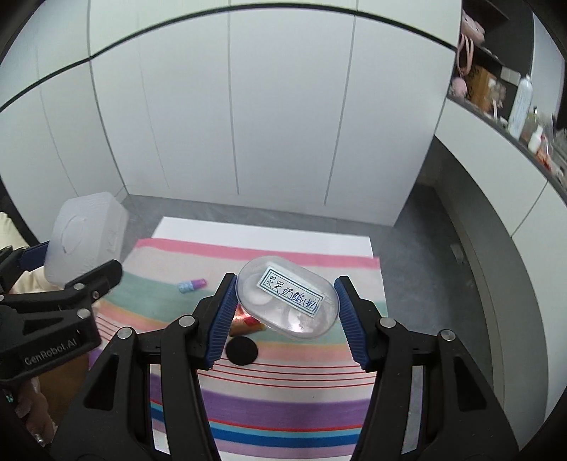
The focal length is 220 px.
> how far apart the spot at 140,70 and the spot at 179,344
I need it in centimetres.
118.2 cm.
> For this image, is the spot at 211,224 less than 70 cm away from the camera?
Yep.
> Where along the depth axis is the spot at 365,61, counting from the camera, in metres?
0.609 m.
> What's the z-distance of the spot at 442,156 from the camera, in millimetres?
1328 mm.
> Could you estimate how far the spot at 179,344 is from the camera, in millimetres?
58 mm.
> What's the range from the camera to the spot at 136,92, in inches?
30.0 in.
